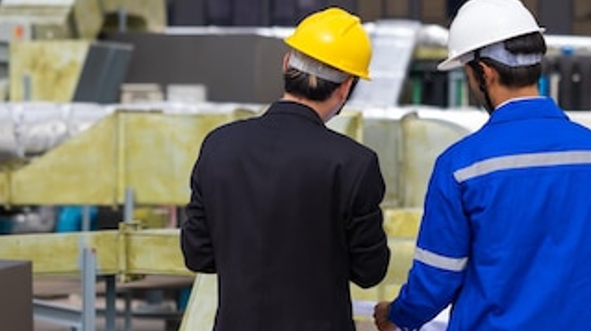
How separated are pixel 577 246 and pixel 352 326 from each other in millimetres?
657

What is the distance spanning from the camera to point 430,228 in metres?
4.64

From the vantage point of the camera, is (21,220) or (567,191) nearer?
(567,191)

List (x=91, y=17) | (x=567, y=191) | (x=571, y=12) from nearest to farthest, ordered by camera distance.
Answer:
(x=567, y=191), (x=91, y=17), (x=571, y=12)

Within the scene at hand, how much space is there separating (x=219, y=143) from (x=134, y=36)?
3277 centimetres

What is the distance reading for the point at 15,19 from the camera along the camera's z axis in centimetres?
3155

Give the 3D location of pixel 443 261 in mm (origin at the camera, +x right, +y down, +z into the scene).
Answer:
(354, 230, 4639)

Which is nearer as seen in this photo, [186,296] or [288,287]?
[288,287]

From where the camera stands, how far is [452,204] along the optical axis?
4.58 metres

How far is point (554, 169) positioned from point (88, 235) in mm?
4249

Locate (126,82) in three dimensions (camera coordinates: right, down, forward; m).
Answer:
(-3.36, -1.66, 38.24)

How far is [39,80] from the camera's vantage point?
30.3m

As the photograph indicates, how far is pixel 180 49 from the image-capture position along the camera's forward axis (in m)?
38.6

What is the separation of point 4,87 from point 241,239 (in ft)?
85.1

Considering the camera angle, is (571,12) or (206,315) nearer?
(206,315)

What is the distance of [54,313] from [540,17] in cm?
5563

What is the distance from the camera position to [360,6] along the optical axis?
67.0 metres

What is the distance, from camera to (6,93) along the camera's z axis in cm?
3037

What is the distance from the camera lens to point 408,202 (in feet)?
49.9

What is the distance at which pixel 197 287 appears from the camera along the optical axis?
795cm

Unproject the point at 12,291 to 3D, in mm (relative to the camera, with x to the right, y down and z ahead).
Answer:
(-876, 390, 5940)

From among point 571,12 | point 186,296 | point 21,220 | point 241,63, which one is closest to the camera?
point 186,296

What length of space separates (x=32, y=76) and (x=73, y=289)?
1221cm
